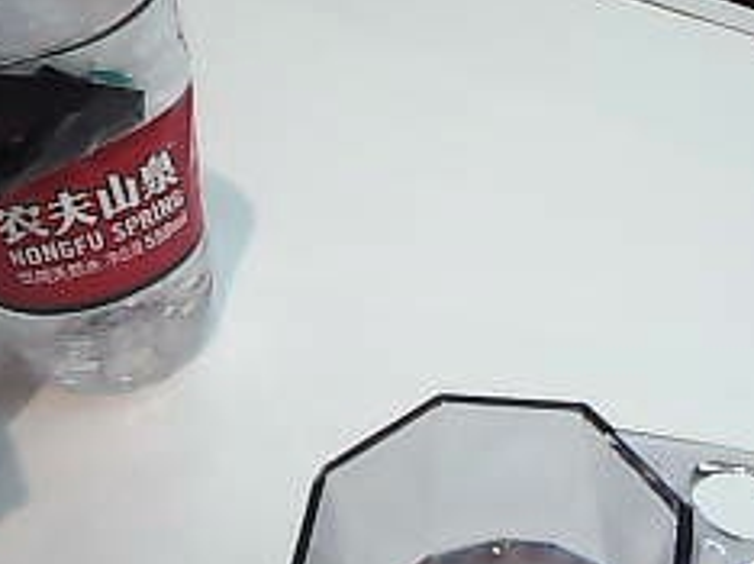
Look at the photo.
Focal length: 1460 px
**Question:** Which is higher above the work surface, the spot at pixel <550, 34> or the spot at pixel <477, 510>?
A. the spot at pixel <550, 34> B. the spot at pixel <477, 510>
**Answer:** B.

